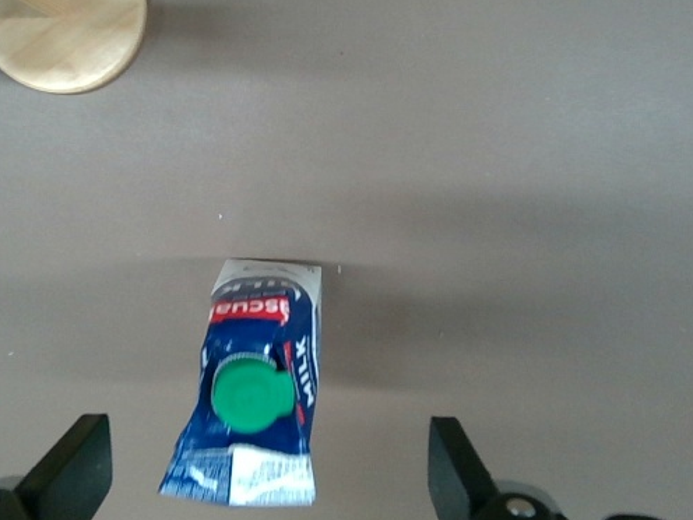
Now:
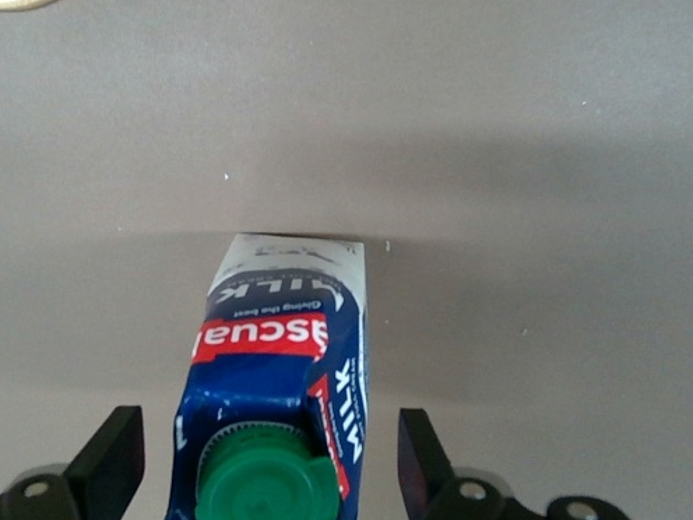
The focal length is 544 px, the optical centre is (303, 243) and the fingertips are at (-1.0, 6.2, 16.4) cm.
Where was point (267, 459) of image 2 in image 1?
[253, 371]
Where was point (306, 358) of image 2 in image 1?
[276, 322]
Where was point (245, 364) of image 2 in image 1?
[240, 323]
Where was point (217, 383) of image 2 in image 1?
[225, 332]
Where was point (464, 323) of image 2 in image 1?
[395, 326]
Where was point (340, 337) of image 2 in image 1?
[299, 319]
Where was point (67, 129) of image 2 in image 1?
[102, 179]
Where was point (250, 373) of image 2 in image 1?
[244, 328]
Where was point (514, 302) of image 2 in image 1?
[434, 311]
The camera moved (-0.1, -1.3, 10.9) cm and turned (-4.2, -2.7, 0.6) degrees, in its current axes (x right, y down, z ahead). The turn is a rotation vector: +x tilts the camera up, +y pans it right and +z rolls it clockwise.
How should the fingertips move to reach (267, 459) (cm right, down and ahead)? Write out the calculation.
Match in image 1: (253, 371)
Lens distortion: small
Corrected for the turn = (253, 371) rotated by (4.2, 2.7, -0.6) degrees = (280, 330)
Shift in y = 330 - 459 = -129 px
Pixels from centre = 330 - 243 = 87 px
Depth = (focal length * move down - pixels from centre * move ahead) / shift = (544 * (-1.3) - 87 * 10.9) / (-129) = (-707.2 - 948.3) / (-129) = -1655.5 / (-129) = 12.8 cm
Right of the camera = (x - centre x) * depth / focal length = (267 - 303) * 12.8 / 544 = -0.8 cm
Down from the camera = (y - centre y) * depth / focal length = (459 - 243) * 12.8 / 544 = 5.1 cm
From the fingertips = (right, down, depth) - fingertips = (-0.8, 5.1, 12.8) - (-1.0, 6.2, 16.4) = (0.2, -1.1, -3.6) cm
Would the fingertips close on that exact spot? maybe
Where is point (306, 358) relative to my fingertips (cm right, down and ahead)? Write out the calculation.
Match in image 1: (276, 322)
Lens distortion: small
Corrected for the turn = (276, 322) rotated by (4.2, 2.7, -0.6) degrees = (302, 282)
Shift in y = 282 - 358 = -76 px
Pixels from centre = 282 - 243 = 39 px
Depth = (focal length * move down - pixels from centre * move ahead) / shift = (544 * (-1.3) - 39 * 10.9) / (-76) = (-707.2 - 425.1) / (-76) = -1132.3 / (-76) = 14.9 cm
Right of the camera = (x - centre x) * depth / focal length = (306 - 303) * 14.9 / 544 = 0.1 cm
Down from the camera = (y - centre y) * depth / focal length = (358 - 243) * 14.9 / 544 = 3.1 cm
From the fingertips = (right, down, depth) - fingertips = (0.1, 3.1, 14.9) - (-1.0, 6.2, 16.4) = (1.1, -3.1, -1.5) cm
Would the fingertips close on that exact spot? no
